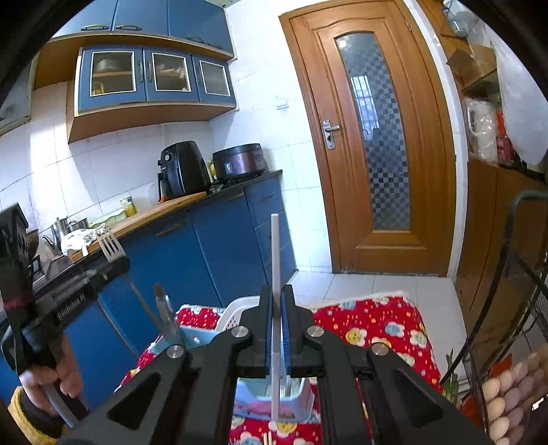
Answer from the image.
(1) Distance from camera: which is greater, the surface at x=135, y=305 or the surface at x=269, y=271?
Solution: The surface at x=269, y=271 is farther.
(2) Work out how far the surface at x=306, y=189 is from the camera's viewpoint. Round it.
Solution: I'd estimate 1.4 meters.
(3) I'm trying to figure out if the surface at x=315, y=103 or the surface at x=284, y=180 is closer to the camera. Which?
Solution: It's the surface at x=315, y=103.
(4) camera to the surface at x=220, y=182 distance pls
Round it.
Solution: 1.3 meters from the camera.
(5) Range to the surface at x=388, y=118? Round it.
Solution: 0.9 meters, roughly.
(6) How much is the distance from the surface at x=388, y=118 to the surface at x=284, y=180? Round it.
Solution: It's about 0.8 meters.
